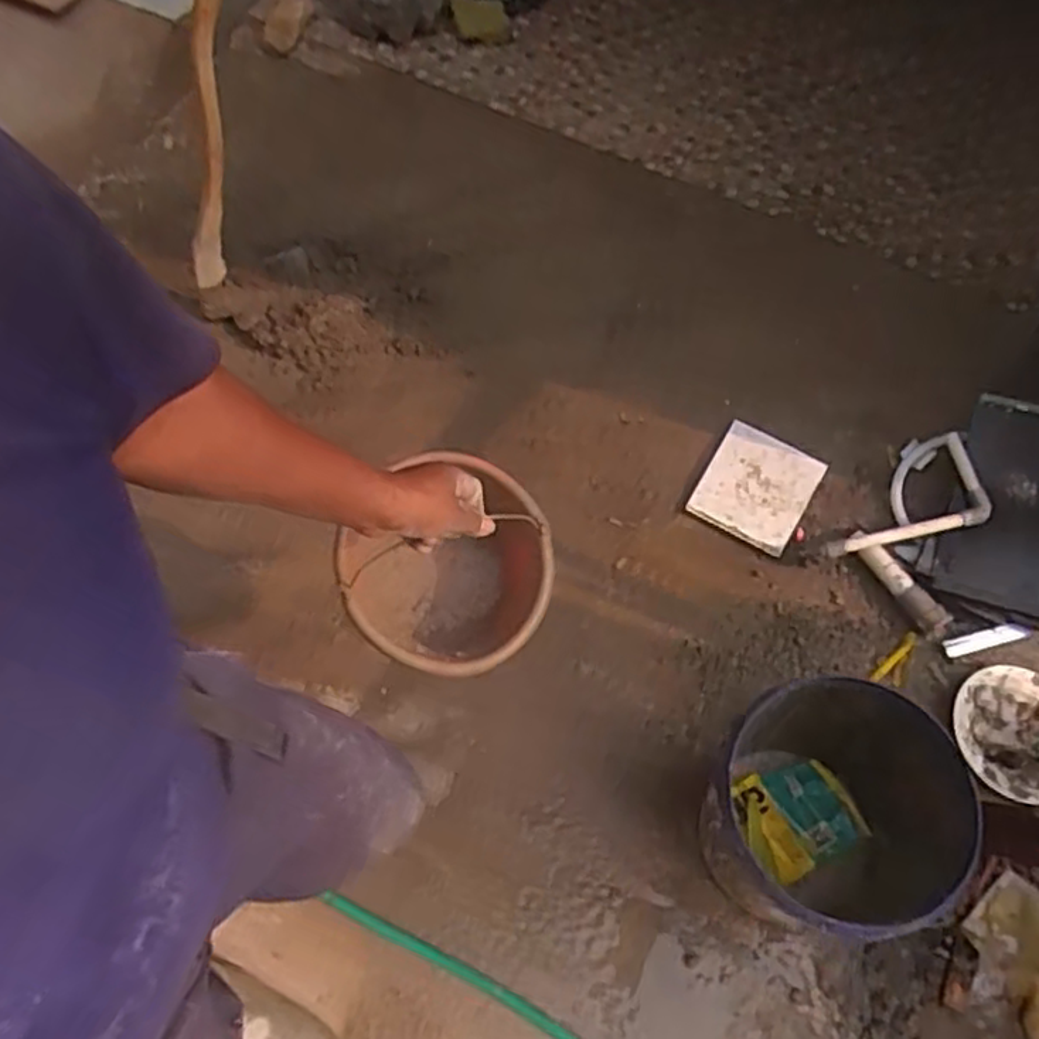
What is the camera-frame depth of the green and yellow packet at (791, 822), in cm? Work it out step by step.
Edge pixels: (738, 775), (803, 879)
Real size parallel to the image plane ≈ 19.7 cm
Apparent size = √((803 − 738)² + (879 − 775)²) = 123 px
Focal length ≈ 870 px
Distance = focal length × real size ÷ apparent size = 870 × 19.7 ÷ 123 = 139.3 cm
